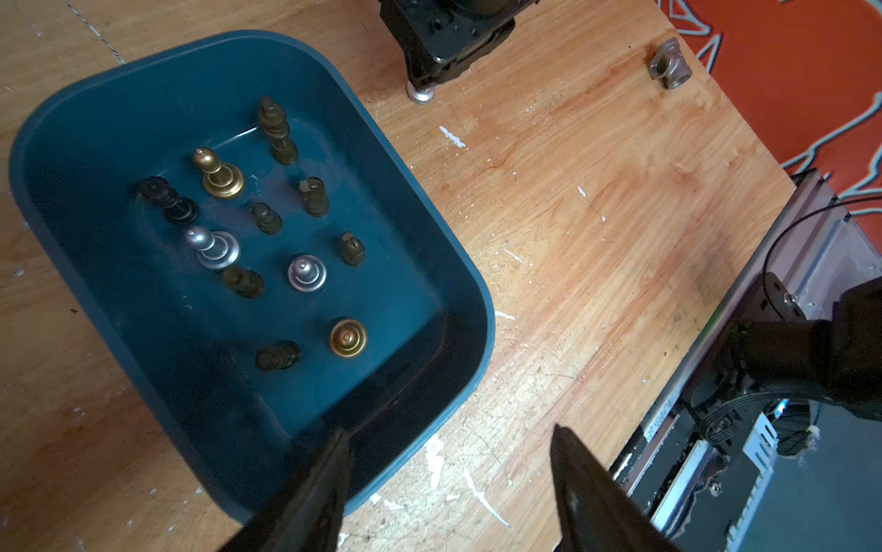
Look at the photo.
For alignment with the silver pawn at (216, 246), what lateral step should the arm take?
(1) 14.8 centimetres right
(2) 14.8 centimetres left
2
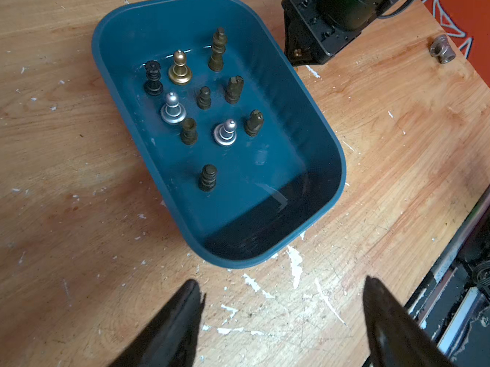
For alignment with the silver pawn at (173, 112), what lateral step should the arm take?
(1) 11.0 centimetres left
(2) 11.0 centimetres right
1
